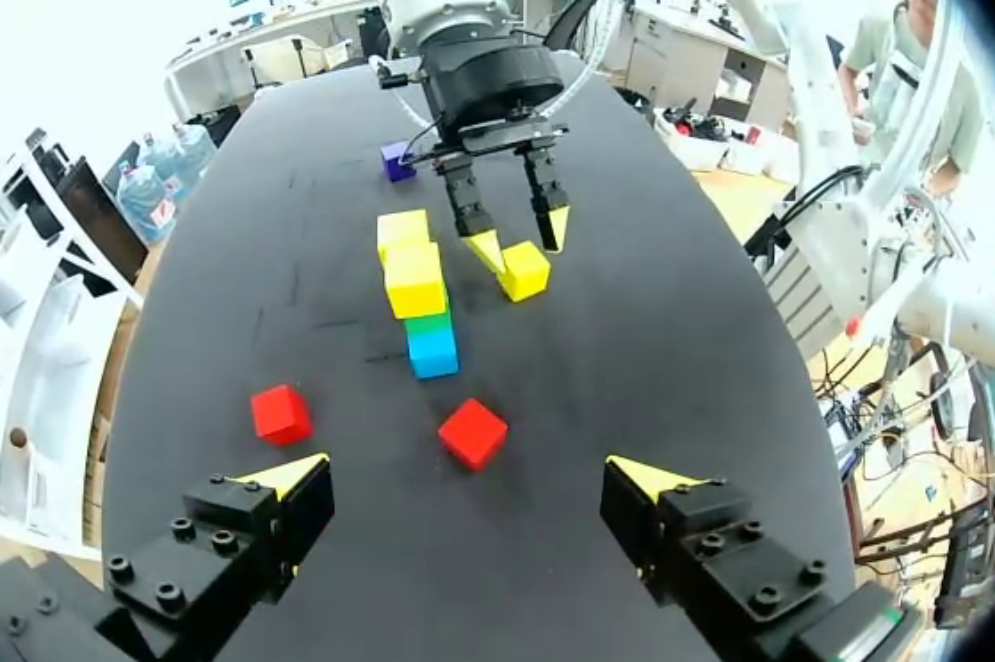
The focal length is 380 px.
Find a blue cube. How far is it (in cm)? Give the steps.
Position in the image: (431, 347)
Endpoints: (409, 356), (455, 348)
Size in the image = √((455 - 409)² + (356 - 348)²) = 47 px
Real size ≈ 3.0 cm
Distance = focal length × real size / size in the image = 380 × 3.0 / 47 = 24.3 cm
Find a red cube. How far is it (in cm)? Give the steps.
Position in the image: (474, 433)
Endpoints: (455, 454), (492, 412)
Size in the image = √((492 - 455)² + (454 - 412)²) = 56 px
Real size ≈ 3.3 cm
Distance = focal length × real size / size in the image = 380 × 3.3 / 56 = 22.4 cm
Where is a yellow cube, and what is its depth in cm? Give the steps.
Position in the image: (525, 276)
Endpoints: (513, 246), (533, 295)
Size in the image = √((533 - 513)² + (295 - 246)²) = 53 px
Real size ≈ 4.2 cm
Distance = focal length × real size / size in the image = 380 × 4.2 / 53 = 30.1 cm
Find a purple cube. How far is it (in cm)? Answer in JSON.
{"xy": [390, 155], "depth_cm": 36.3}
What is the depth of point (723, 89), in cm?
144.2
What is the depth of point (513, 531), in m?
0.207
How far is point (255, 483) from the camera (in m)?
0.070
